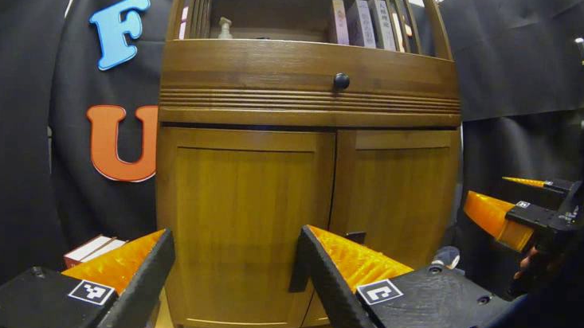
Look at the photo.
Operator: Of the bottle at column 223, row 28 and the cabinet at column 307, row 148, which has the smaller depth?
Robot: The cabinet
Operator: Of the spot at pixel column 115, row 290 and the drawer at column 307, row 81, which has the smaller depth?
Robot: The spot at pixel column 115, row 290
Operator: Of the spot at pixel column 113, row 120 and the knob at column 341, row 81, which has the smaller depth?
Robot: The knob at column 341, row 81
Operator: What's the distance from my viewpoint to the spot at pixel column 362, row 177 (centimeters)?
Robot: About 40.0 centimeters
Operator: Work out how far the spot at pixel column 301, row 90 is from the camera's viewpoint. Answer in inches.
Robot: About 13.9 inches
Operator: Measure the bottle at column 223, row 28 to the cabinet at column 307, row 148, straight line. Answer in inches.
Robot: About 20.4 inches
